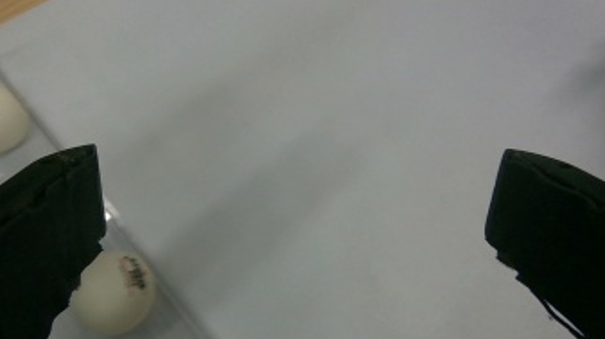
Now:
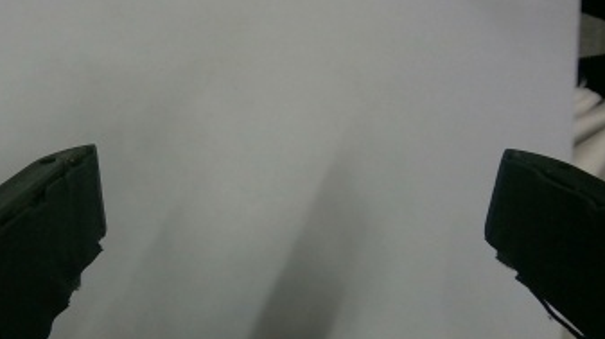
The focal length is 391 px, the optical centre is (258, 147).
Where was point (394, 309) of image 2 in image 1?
out of view
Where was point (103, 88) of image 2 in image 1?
[379, 295]
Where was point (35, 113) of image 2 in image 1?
[341, 305]
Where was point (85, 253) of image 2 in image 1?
on the gripper
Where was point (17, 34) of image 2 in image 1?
[335, 244]
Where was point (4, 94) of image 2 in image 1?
[327, 287]
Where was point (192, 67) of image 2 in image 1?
[434, 289]
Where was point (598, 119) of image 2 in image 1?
out of view
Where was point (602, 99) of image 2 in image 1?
out of view
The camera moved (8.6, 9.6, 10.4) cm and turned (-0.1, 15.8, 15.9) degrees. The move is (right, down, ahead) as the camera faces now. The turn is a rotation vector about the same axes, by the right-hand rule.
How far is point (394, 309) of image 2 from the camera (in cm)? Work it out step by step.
In image 1: out of view, so can't triangulate
Depth ≈ 13.5 cm
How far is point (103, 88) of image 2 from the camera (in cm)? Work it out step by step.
In image 1: (379, 295)
Lens distortion: small
With the camera's turn undone = (379, 295) rotated by (0.1, -15.8, -15.9) degrees = (302, 264)
Parallax in x = 302 - 103 = 199 px
Pixels from centre = 302 - 258 = 44 px
Depth = (focal length * move right - pixels from centre * move ahead) / parallax = (391 * 8.6 - 44 * 10.4) / 199 = (3362.6 - 457.6) / 199 = 2905 / 199 = 14.6 cm
